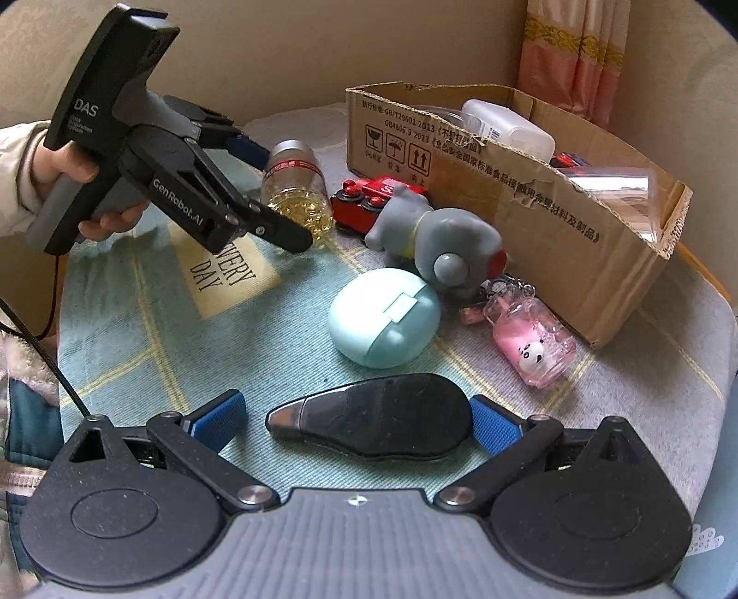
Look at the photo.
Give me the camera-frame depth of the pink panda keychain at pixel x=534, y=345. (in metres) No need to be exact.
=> It's roughly 0.15 m from the lens.
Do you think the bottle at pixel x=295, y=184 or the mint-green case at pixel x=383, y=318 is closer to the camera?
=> The mint-green case, by the look of it.
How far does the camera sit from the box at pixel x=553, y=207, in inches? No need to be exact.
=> The depth is 6 in.
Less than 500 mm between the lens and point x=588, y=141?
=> Yes.
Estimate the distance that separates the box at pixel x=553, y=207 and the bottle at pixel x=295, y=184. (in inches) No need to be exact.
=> The distance is about 6 in.
